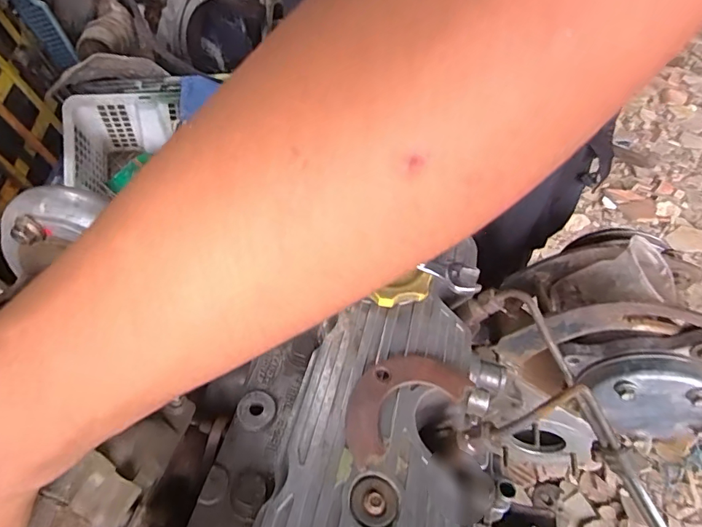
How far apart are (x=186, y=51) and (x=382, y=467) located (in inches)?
37.09

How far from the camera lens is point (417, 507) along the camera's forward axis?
9.41 inches

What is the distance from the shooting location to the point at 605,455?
0.319 metres

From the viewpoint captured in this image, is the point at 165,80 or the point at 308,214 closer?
the point at 308,214

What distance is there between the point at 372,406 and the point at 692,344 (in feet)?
1.022

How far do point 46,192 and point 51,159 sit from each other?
0.780 metres

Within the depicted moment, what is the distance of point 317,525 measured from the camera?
0.746 feet

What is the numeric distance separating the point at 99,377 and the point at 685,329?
0.473 m

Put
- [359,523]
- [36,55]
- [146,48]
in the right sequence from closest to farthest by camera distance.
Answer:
[359,523] < [36,55] < [146,48]

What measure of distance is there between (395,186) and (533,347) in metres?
0.426

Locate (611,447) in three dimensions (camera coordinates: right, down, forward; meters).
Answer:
(0.174, 0.123, 0.312)

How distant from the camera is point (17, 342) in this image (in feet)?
0.403

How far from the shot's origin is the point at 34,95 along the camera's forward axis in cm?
89.2

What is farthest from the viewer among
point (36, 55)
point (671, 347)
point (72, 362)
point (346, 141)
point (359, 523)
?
point (36, 55)

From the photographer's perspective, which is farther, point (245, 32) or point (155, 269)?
point (245, 32)

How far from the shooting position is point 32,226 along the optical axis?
0.244 meters

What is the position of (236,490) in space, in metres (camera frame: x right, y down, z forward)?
(-0.072, 0.142, 0.280)

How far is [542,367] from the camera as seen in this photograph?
512 mm

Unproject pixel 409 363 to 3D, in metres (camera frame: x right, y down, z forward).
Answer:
(0.037, 0.064, 0.295)

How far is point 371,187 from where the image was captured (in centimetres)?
9.1

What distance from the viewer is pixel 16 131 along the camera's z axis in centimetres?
81.3

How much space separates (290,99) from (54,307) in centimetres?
8.7

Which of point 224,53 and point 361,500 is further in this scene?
point 224,53
